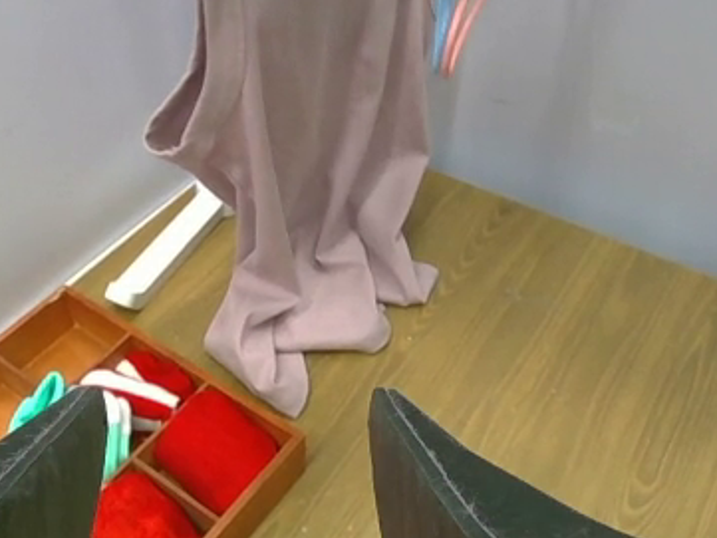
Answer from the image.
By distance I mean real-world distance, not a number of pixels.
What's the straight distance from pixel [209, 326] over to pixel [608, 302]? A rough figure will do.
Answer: My estimate is 36 cm.
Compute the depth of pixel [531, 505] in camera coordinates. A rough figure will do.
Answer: Somewhere near 9 cm.
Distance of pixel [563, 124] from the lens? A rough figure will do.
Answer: It's roughly 80 cm from the lens.
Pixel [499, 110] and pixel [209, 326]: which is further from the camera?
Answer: I think pixel [499, 110].
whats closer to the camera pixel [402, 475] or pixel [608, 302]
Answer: That's pixel [402, 475].
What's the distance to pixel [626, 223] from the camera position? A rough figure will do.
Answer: Around 83 cm.
